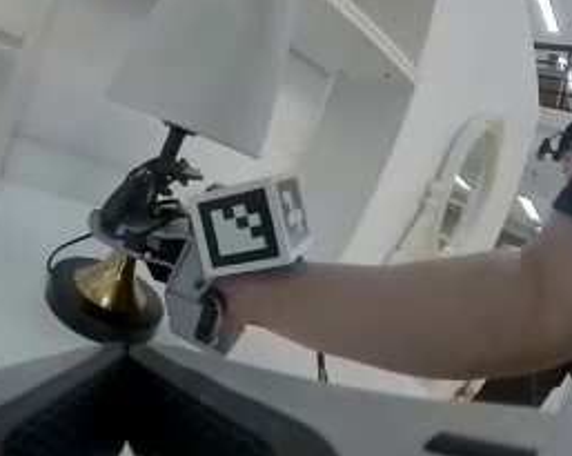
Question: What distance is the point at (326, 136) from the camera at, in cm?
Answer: Approximately 84.9 cm.

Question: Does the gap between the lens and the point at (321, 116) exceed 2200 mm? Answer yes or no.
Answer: No

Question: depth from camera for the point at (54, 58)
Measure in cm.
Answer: Roughly 45.3 cm from the viewpoint.

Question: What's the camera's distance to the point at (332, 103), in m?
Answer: 0.849 m, roughly.

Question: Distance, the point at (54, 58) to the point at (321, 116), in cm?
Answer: Approximately 64.1 cm.

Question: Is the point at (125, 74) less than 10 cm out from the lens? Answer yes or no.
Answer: No

